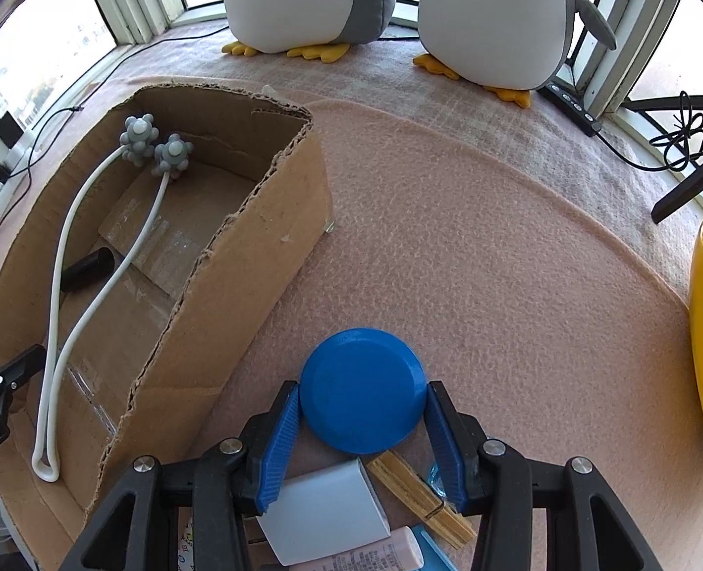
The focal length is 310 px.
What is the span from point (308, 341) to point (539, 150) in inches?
7.86

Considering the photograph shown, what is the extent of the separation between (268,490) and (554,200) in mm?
203

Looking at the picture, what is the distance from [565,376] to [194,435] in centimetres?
17.8

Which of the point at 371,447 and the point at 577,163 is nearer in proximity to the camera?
the point at 371,447

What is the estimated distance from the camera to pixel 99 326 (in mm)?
137

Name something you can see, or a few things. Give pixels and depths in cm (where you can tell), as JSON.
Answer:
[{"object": "pink tube", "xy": [351, 564], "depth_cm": 7.9}, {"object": "open cardboard box", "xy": [242, 282], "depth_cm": 9.6}, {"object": "white flat case", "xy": [325, 510], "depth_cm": 8.8}, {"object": "round blue disc", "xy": [360, 387], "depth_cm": 10.8}, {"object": "black tripod leg", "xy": [696, 183]}]

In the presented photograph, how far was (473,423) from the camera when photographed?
0.08m

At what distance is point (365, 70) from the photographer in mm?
212

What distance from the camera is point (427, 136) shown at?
0.17 m

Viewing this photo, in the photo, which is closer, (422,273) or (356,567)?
(356,567)

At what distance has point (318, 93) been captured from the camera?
0.20 m

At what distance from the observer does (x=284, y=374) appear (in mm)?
128

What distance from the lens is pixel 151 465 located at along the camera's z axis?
0.06m

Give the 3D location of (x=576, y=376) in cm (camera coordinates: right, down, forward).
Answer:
(11.3, 4.3, 11.9)

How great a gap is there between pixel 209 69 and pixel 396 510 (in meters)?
0.39

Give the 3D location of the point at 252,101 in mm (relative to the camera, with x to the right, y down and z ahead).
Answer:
(-40, -76, 105)

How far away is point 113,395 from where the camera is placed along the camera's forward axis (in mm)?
122

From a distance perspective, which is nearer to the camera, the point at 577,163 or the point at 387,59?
the point at 577,163
